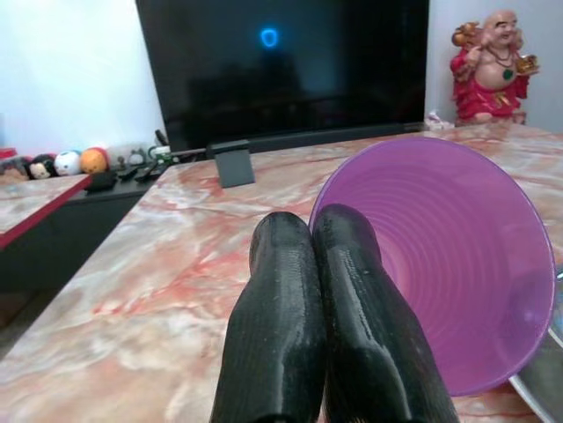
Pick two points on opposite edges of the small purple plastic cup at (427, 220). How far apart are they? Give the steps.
True size ~ 7.7 cm
Opposite edges: (367, 148), (534, 350)
Size in the image = sqrt((534 - 367)**2 + (350 - 148)**2) = 262 px
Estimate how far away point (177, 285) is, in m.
0.381
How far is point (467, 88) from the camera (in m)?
1.332
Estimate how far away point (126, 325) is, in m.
0.331
